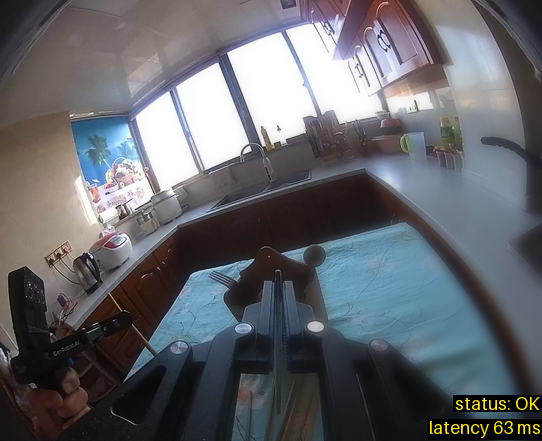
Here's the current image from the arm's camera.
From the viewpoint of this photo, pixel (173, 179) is 2.18 m away.
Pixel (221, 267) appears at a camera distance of 0.73 m.
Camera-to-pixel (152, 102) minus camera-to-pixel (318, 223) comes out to 0.42 m.
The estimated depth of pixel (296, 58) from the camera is 1.44 m.
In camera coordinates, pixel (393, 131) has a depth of 1.27 m.
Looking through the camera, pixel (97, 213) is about 1.31 m away.
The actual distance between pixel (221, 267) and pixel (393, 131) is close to 1.51 m.
